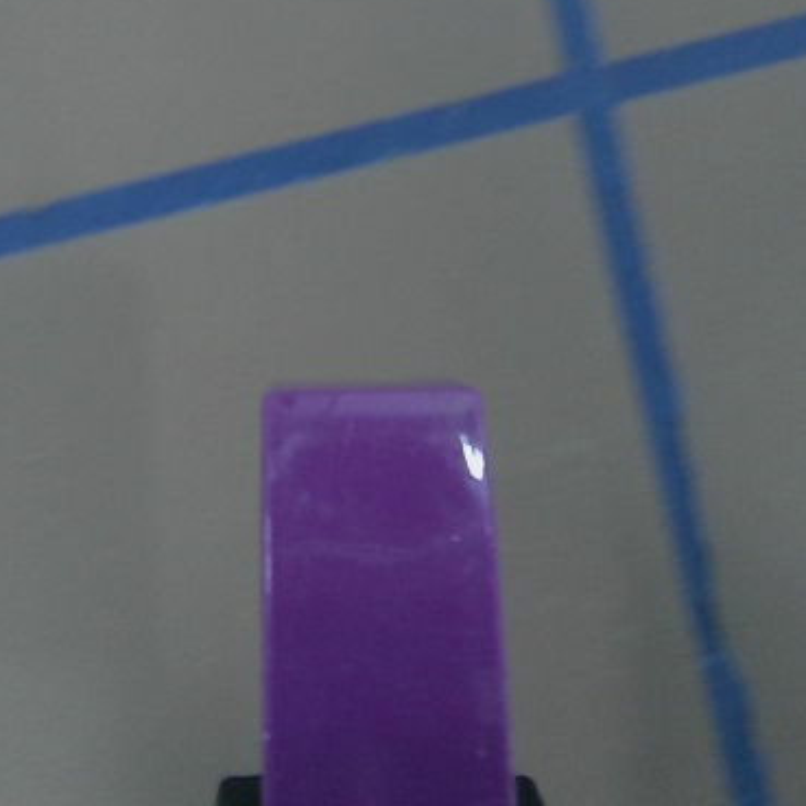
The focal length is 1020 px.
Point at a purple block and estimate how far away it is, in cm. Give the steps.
Location: (381, 577)
Edges: (265, 596), (499, 596)
Apparent size = 499 - 265 = 234 px
Real size ≈ 3.2 cm
Depth = focal length * real size / apparent size = 1020 * 3.2 / 234 = 13.9 cm
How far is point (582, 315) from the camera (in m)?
0.242
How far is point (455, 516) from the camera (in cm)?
13.9
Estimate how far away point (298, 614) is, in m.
0.138
